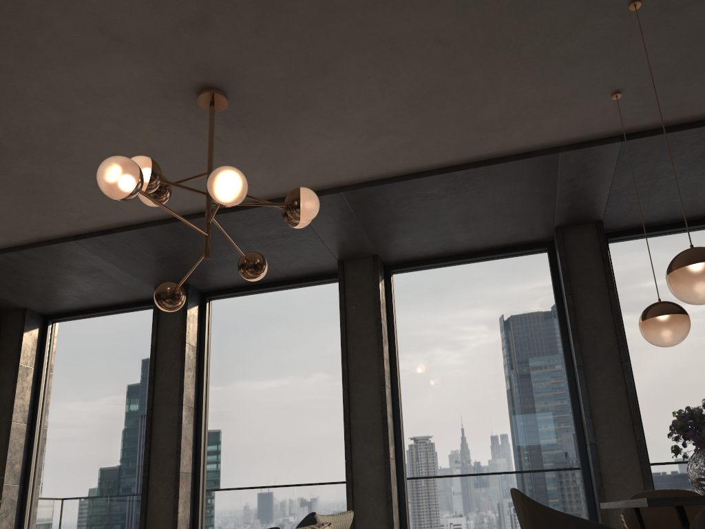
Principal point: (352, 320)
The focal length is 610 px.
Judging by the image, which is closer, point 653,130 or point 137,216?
point 653,130

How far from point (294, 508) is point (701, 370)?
353 centimetres

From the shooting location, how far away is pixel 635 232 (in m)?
5.18

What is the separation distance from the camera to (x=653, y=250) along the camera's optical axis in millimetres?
5140

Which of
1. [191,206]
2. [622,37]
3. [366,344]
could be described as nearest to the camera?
[622,37]

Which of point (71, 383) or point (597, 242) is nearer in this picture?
point (597, 242)

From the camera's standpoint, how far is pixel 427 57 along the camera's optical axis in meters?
3.23

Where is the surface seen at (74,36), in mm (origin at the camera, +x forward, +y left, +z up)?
(2995, 1372, 1396)

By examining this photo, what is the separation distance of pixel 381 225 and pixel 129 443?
3.29 metres

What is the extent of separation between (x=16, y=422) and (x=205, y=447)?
2.04m

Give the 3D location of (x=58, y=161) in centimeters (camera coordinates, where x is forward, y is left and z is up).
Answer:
(400, 193, 104)

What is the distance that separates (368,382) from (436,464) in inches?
35.0

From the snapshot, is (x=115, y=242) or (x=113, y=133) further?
(x=115, y=242)

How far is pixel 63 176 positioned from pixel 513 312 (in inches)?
145

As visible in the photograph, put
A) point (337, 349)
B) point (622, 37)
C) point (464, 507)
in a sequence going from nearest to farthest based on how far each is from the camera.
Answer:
point (622, 37) → point (464, 507) → point (337, 349)

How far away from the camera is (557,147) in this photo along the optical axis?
4.07 metres

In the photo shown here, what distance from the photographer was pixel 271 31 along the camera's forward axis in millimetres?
3014

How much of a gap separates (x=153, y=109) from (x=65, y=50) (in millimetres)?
561

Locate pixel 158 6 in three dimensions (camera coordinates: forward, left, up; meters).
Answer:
(2.84, 0.91, 1.47)

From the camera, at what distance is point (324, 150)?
13.1 feet

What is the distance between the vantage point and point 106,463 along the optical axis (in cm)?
598

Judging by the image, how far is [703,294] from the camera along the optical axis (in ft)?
7.92

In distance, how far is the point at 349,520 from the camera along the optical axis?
9.13ft
